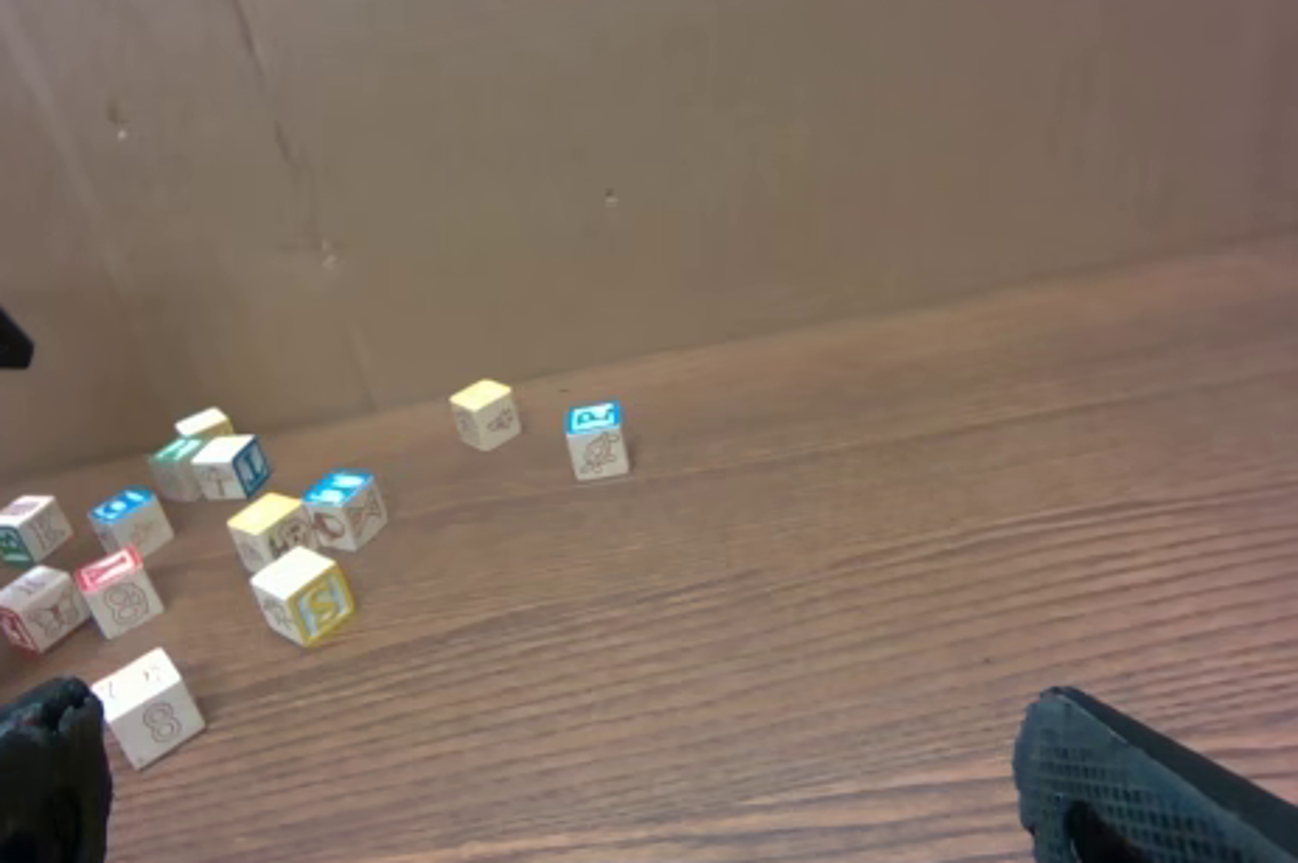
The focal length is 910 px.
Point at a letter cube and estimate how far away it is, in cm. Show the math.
Position in the image: (40, 609)
Edges: (3, 632), (73, 585)
Size in the image = √((73 − 3)² + (632 − 585)²) = 84 px
Physical size ≈ 4.0 cm
Distance from the camera = focal length × physical size / size in the image = 910 × 4.0 / 84 = 43.3 cm
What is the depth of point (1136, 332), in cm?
51.1
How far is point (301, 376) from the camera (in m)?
0.64
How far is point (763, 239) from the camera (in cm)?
59.4
